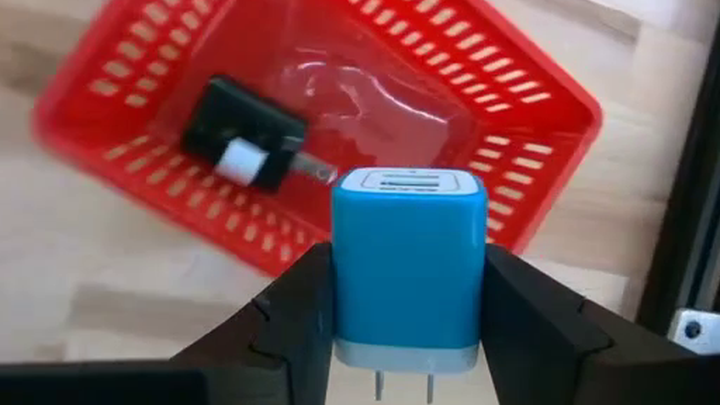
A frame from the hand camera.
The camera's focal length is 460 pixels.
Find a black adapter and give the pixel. [245, 137]
